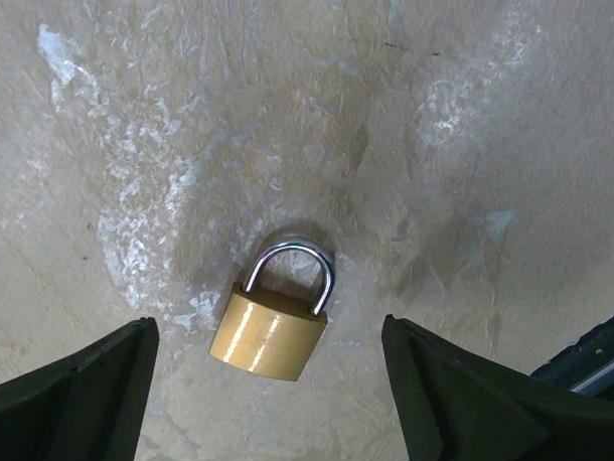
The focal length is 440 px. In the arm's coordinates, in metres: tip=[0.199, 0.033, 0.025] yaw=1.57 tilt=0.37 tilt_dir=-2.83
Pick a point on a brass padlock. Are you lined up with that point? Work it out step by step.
Brass padlock: at (273, 324)
Going straight down, the gripper lands at: (273, 314)
Error right in the picture: about 0.000 m
Error up in the picture: about -0.005 m
Picture right, in the arm's axes = (cos(yaw), sin(yaw)) = (cos(1.57), sin(1.57)) = (0.001, 1.000)
Picture up, in the arm's axes = (-sin(yaw), cos(yaw)) = (-1.000, 0.001)
Move = error right * picture right + error up * picture up = 0.000 * (0.001, 1.000) + (-0.005) * (-1.000, 0.001) = (0.005, 0.000) m
Goal = tip + move = (0.199, 0.033) + (0.005, 0.000) = (0.204, 0.033) m
Distance to move = sqrt(0.005^2 + 0.000^2) = 0.005 m
Lined up (within 0.02 m)? 0.005 < 0.02, so yes
